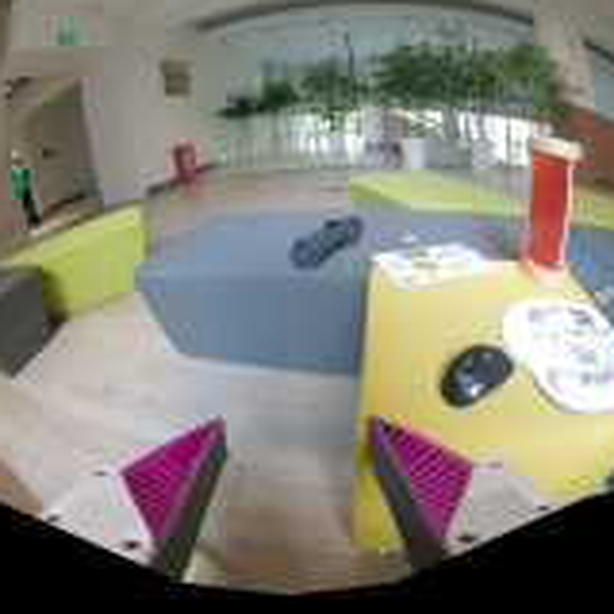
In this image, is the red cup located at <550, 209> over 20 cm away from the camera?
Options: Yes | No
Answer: Yes
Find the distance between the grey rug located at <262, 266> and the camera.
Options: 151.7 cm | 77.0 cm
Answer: 77.0 cm
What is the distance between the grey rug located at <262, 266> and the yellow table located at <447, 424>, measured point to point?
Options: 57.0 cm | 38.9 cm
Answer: 57.0 cm
